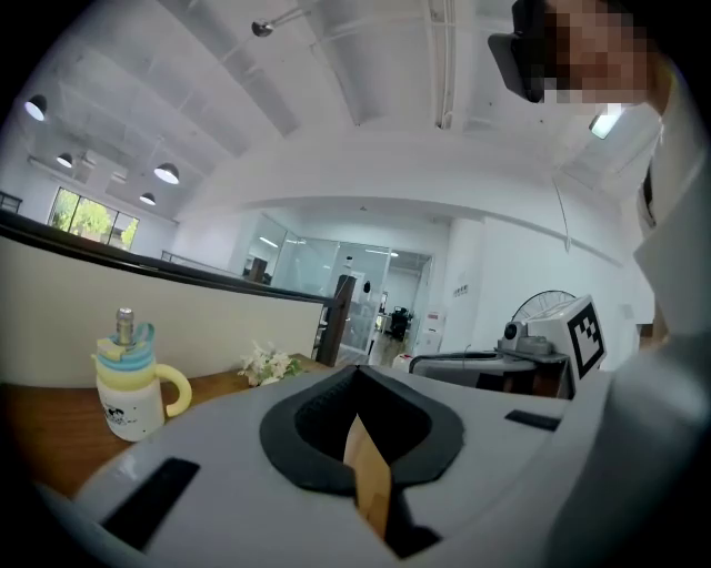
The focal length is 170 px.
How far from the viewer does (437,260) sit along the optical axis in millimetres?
3093

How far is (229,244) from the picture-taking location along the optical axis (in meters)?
2.51

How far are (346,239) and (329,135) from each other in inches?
80.15

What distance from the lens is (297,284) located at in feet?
12.62

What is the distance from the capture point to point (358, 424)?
36.6cm

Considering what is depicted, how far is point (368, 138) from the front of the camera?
180.8 centimetres

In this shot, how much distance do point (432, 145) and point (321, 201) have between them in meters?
1.51

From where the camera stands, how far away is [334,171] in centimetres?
183.4

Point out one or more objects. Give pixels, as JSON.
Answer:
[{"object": "yellow-and-blue lidded mug", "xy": [131, 384]}]

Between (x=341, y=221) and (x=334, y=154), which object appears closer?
(x=334, y=154)

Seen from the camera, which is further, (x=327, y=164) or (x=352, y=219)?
(x=352, y=219)

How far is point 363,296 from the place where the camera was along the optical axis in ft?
11.47

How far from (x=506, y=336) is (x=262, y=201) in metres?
2.86

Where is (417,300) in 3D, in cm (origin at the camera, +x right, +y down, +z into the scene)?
(144.5, 40.2, 383.2)

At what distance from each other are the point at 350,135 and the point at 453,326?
9.462ft

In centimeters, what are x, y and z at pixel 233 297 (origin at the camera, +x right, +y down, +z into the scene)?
(-38.5, 4.6, 45.7)

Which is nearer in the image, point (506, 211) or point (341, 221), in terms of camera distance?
point (506, 211)

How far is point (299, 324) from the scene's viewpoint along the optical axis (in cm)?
81.4
